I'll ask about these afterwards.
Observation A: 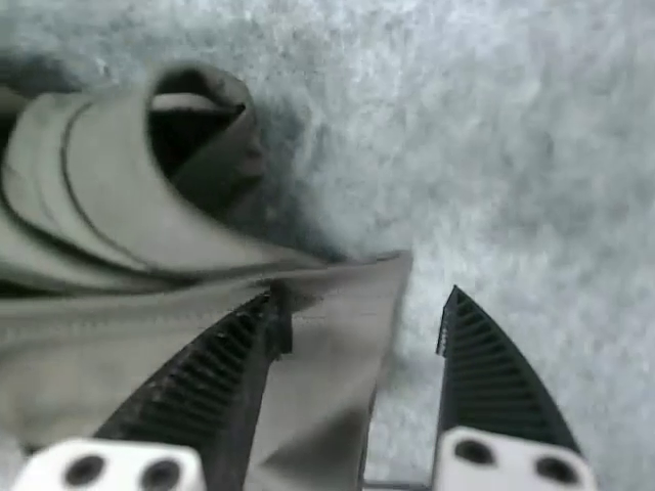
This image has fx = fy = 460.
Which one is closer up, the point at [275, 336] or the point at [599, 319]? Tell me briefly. The point at [275, 336] is the nearer one.
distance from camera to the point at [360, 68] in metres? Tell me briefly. 0.121 m.
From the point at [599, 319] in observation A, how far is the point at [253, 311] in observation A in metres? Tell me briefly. About 0.110 m apart.
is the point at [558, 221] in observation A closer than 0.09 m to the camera No
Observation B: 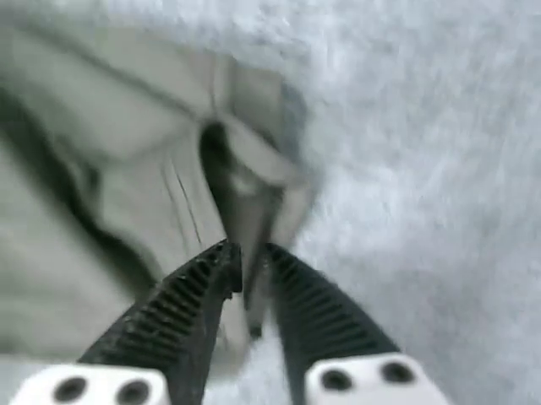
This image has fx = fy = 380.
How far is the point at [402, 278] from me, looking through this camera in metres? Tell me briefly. I'd say 0.191 m.
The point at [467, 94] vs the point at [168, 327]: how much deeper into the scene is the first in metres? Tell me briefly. My estimate is 0.069 m.
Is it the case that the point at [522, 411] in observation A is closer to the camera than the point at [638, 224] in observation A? Yes
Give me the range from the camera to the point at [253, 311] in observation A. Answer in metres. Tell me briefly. Somewhere near 0.123 m.
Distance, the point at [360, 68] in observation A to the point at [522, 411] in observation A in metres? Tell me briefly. Looks like 0.088 m.
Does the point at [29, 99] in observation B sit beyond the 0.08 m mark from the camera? Yes
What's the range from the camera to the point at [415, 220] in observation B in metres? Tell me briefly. The point at [415, 220] in observation B sits about 0.180 m away.
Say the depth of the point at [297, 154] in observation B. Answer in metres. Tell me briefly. That's 0.170 m.
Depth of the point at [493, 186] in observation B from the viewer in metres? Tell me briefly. Around 0.174 m.
